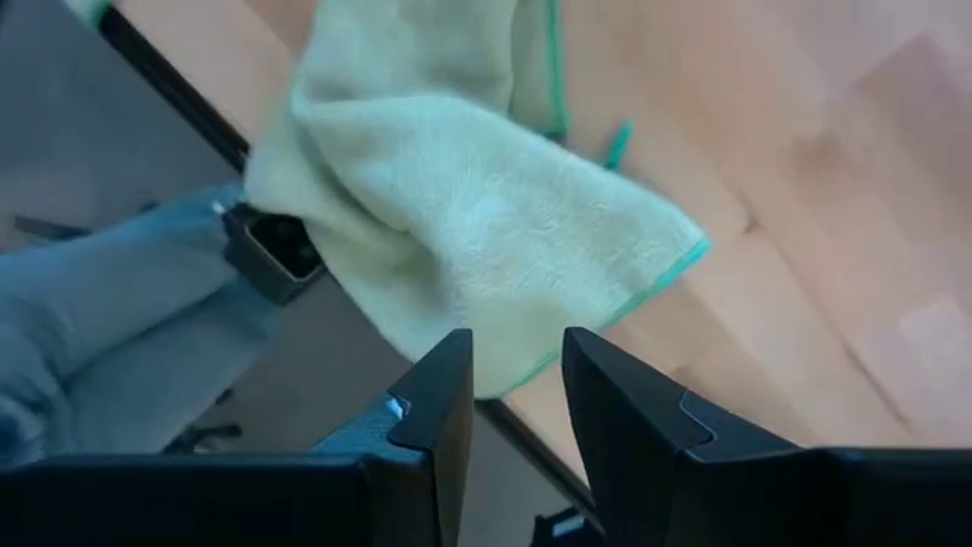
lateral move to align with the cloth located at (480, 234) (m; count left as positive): 0.01
